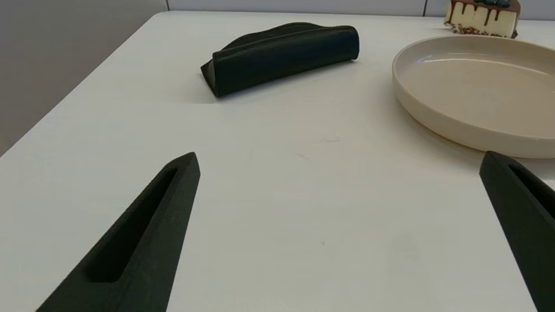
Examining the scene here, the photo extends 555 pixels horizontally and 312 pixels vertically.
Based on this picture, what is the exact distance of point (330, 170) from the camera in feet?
0.982

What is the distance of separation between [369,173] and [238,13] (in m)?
0.414

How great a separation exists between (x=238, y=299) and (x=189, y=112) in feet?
0.717

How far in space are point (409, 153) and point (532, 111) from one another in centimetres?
14.3

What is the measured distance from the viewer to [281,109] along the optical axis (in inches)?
14.86

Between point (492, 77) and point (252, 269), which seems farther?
point (492, 77)

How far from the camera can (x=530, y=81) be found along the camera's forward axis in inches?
14.99

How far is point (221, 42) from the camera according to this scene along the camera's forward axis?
1.697 ft

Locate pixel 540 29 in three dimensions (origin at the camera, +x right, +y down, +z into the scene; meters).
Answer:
(0.386, -0.187, 0.521)

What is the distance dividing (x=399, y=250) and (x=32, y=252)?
0.775ft

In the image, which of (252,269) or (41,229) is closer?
(252,269)

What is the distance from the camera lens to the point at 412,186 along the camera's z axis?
278 mm

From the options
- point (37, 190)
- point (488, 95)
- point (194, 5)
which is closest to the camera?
point (37, 190)

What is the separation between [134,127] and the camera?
1.201 ft

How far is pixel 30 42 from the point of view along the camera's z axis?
0.684 m

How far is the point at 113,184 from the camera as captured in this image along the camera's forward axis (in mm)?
302

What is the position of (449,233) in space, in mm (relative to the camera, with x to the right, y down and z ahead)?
(116, 52, 239)

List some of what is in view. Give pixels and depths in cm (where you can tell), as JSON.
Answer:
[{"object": "beige plate", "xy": [512, 139], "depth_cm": 26.8}, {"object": "glasses case", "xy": [282, 57]}]
